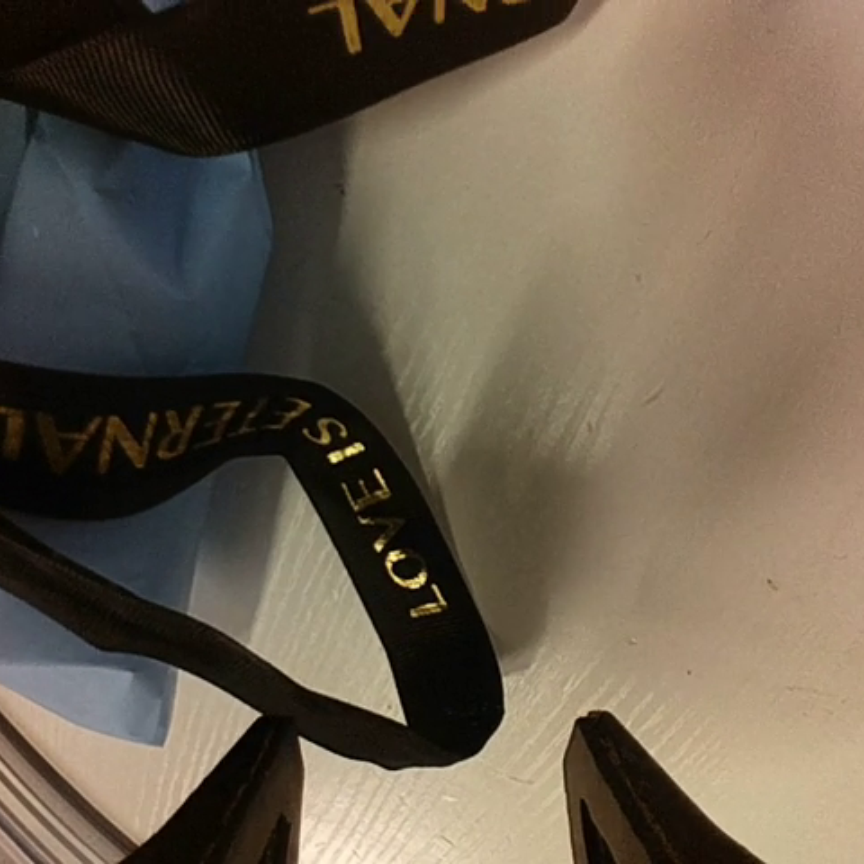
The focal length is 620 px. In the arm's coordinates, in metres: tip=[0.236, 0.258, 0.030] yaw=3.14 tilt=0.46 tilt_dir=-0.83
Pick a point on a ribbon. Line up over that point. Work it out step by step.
Ribbon: pixel (393, 522)
Going straight down, the gripper lands at: (489, 660)
Offset right in the image ≈ -0.018 m
Offset up in the image ≈ 0.030 m
Image right, in the arm's axes = (cos(yaw), sin(yaw)) = (cos(3.14), sin(3.14)) = (-1.000, 0.002)
Image up, in the arm's axes = (-sin(yaw), cos(yaw)) = (-0.002, -1.000)
Move = offset right × image right + offset up × image up = -0.018 × (-1.000, 0.002) + 0.030 × (-0.002, -1.000) = (0.018, -0.030) m
Goal = tip + move = (0.236, 0.258) + (0.018, -0.030) = (0.254, 0.228) m
Length of the move = √(0.018² + (-0.030)²) = 0.035 m
Lined up to begin with (within 0.02 m)? 0.035 ≥ 0.02, so no
